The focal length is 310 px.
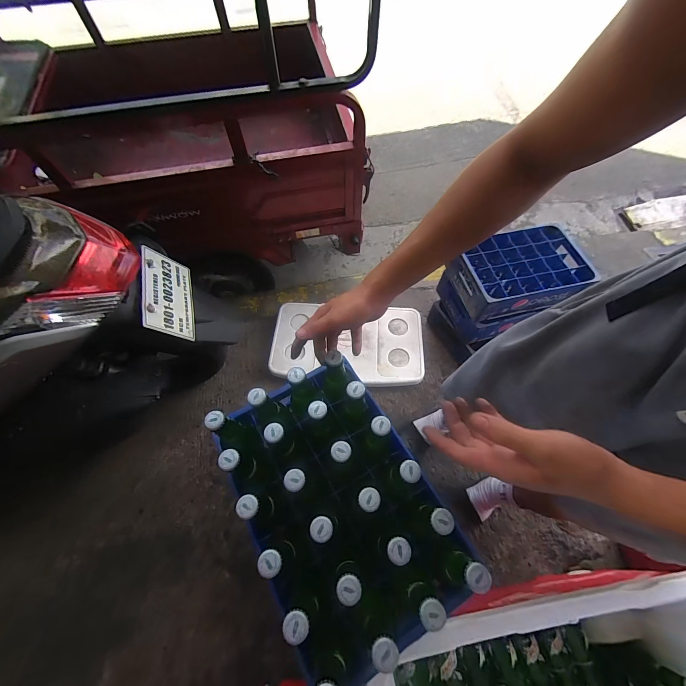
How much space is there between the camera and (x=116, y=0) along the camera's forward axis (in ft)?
3.494

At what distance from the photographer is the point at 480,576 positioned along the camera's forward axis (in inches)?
13.24

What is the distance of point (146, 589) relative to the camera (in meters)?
0.859

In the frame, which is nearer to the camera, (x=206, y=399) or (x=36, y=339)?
(x=36, y=339)

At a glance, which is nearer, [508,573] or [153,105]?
[153,105]

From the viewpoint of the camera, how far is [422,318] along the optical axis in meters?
1.335

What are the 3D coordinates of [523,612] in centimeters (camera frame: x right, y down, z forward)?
(33.2, 49.5, 56.7)

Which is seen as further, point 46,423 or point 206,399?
point 206,399

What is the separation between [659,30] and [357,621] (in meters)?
0.599

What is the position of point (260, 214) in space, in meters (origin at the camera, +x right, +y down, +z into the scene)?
(-0.289, -0.450, 1.082)

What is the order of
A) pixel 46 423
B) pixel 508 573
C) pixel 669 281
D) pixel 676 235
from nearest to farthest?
1. pixel 669 281
2. pixel 46 423
3. pixel 508 573
4. pixel 676 235

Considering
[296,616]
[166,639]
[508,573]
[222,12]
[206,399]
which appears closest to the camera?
[296,616]

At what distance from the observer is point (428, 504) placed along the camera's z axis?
471mm

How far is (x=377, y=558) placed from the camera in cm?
43.6

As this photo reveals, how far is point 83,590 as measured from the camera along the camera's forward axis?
2.808 feet

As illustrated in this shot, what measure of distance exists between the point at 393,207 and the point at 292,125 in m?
0.833

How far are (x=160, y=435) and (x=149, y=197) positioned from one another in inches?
30.47

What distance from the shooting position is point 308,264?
71.48 inches

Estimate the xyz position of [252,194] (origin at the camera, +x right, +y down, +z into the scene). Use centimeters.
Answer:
(-29.6, -48.4, 100.5)

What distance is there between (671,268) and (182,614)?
1.287 m

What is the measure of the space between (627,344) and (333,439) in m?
0.438

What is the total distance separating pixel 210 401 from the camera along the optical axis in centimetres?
113.2

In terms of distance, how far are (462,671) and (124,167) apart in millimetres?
2025
